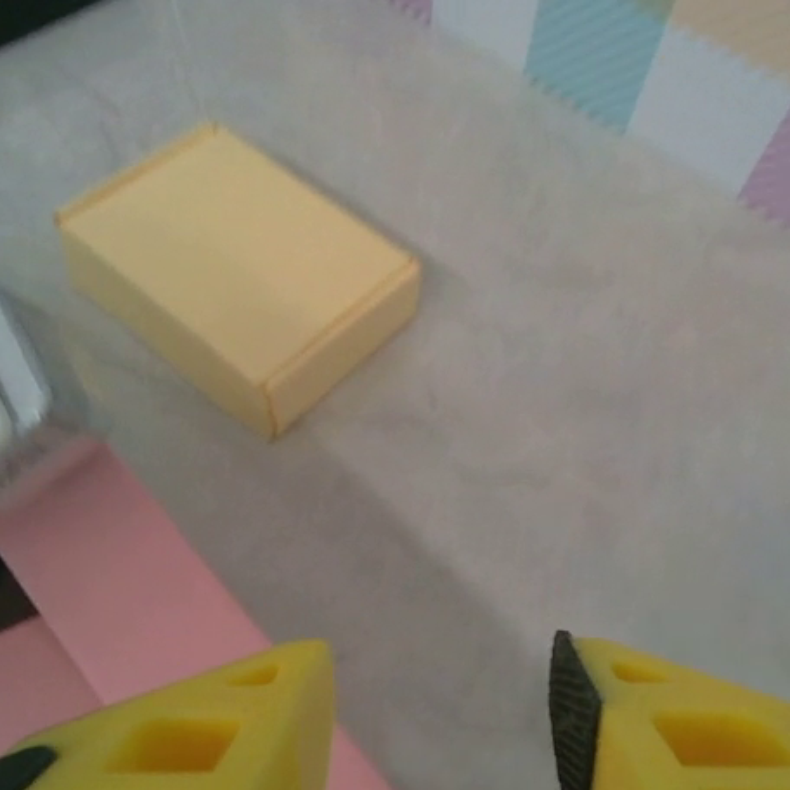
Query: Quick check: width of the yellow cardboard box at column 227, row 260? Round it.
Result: 6 inches
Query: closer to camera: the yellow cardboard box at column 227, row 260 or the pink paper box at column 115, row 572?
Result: The pink paper box
